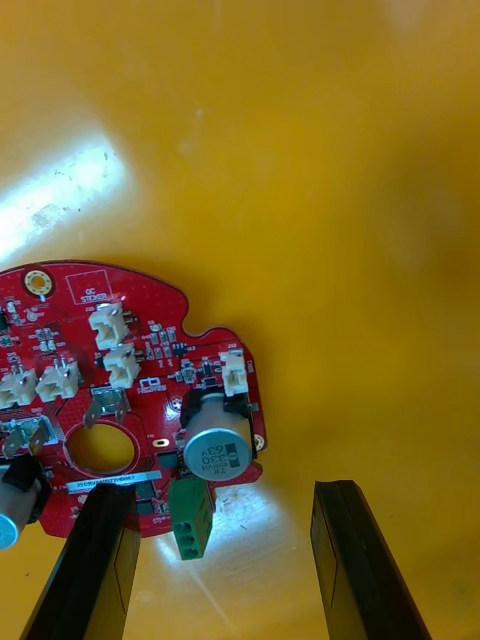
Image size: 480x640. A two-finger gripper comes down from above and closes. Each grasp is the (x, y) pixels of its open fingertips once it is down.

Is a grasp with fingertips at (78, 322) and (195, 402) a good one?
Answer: No

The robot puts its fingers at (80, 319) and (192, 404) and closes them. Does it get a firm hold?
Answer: No

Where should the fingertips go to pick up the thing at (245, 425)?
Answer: [[162, 360], [282, 447]]

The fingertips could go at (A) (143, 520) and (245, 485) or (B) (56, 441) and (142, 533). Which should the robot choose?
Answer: A

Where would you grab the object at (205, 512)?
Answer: [[134, 514], [247, 498]]

